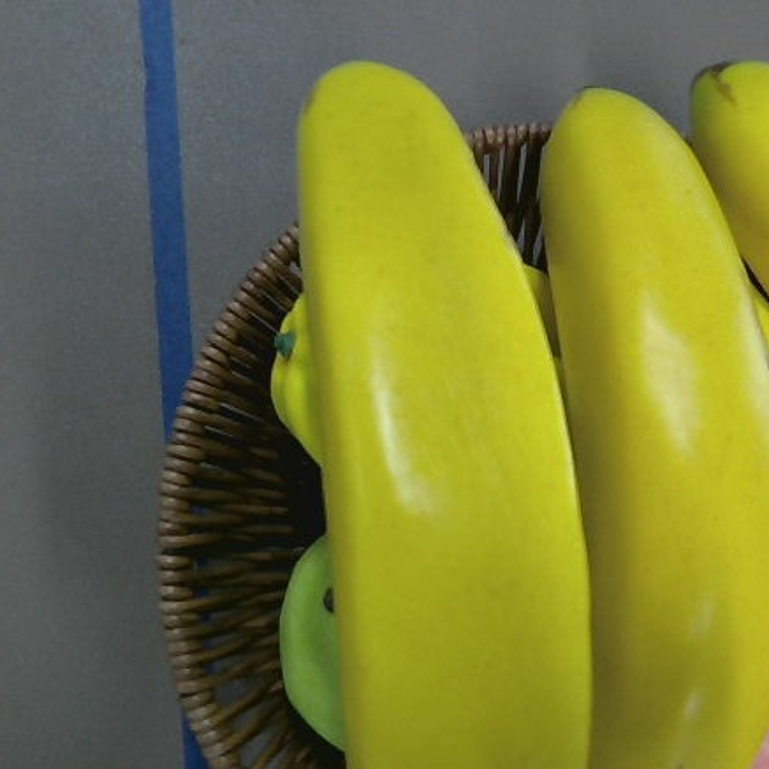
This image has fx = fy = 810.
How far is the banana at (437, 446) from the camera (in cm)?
13.2
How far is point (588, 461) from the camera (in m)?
0.157
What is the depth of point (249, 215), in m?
0.258
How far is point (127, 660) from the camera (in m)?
0.238
